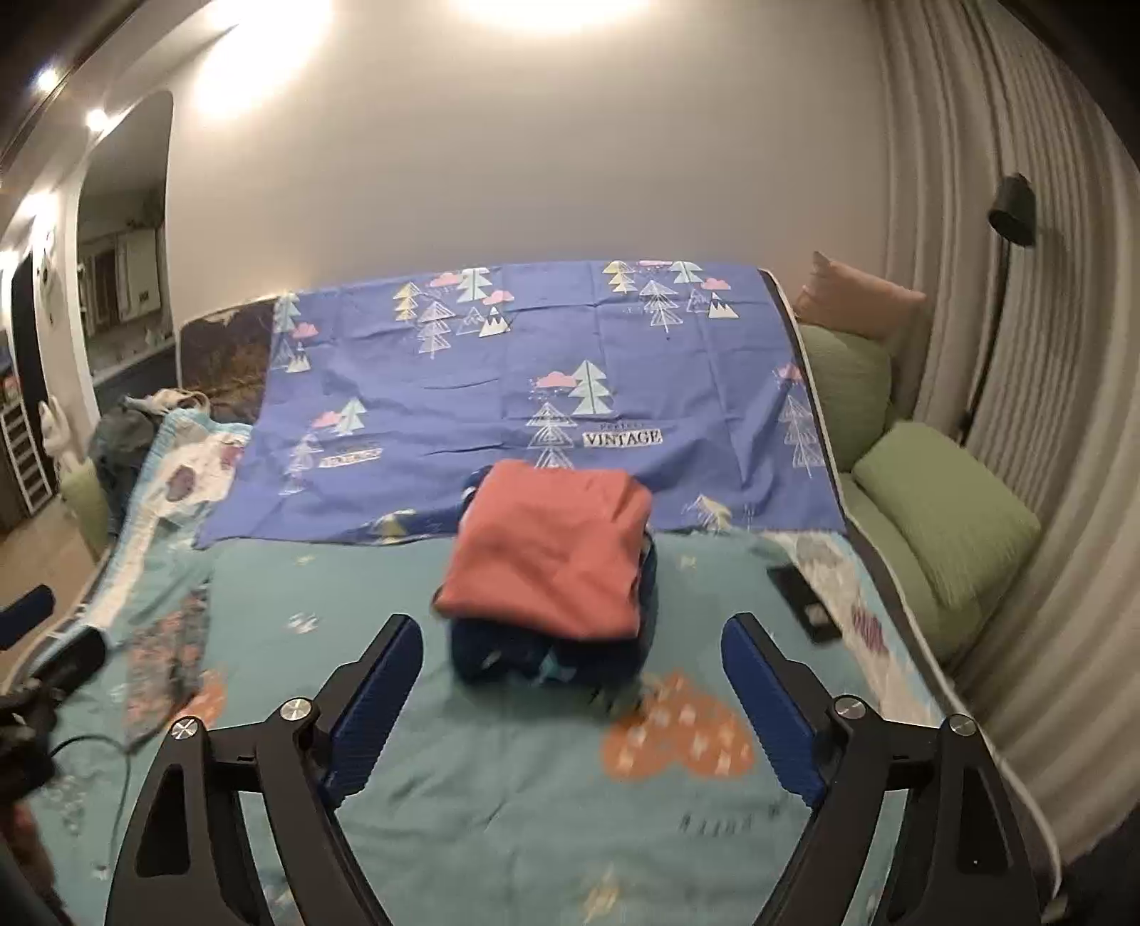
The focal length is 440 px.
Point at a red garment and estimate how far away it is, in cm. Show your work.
Location: (548, 548)
Edges: (456, 540), (639, 559)
Apparent size = √((639 − 456)² + (559 − 540)²) = 184 px
Real size ≈ 18.4 cm
Distance from the camera = focal length × real size / apparent size = 440 × 18.4 / 184 = 44.0 cm
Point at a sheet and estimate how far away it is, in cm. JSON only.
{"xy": [662, 371], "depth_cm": 99.4}
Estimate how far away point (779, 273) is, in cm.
112.8
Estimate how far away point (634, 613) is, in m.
0.388
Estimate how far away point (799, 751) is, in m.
0.068
